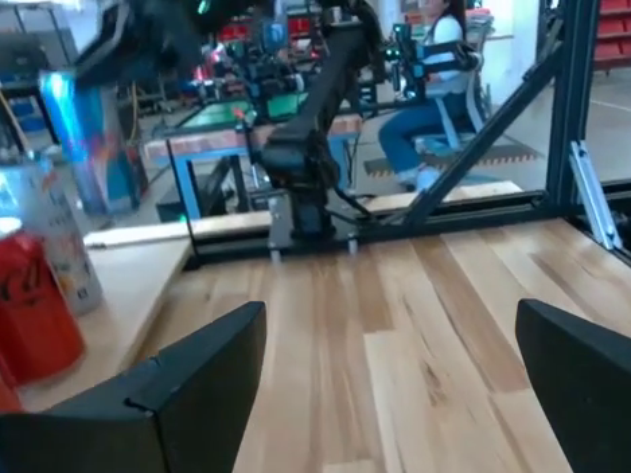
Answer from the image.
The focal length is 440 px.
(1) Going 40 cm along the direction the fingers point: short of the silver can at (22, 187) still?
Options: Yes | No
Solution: No
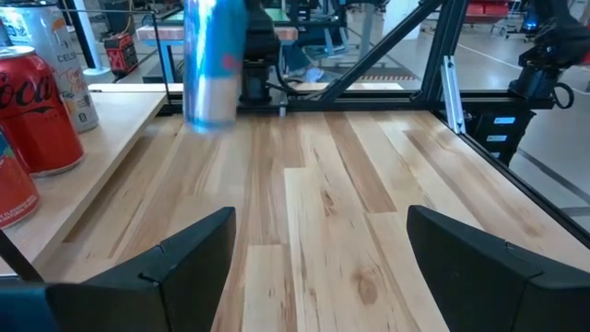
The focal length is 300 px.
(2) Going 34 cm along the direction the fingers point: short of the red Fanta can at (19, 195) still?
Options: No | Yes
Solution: No
